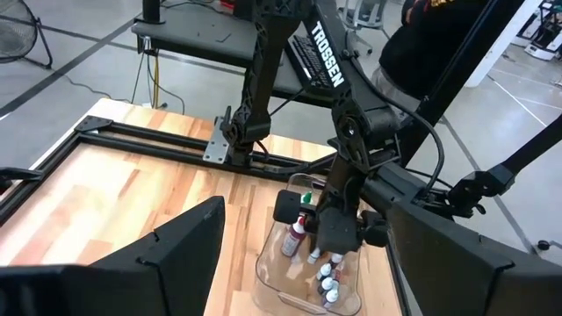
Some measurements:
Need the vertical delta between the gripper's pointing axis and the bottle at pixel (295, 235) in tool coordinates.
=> 25.5 cm down.
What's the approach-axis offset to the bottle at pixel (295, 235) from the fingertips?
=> Approx. 35.1 cm.
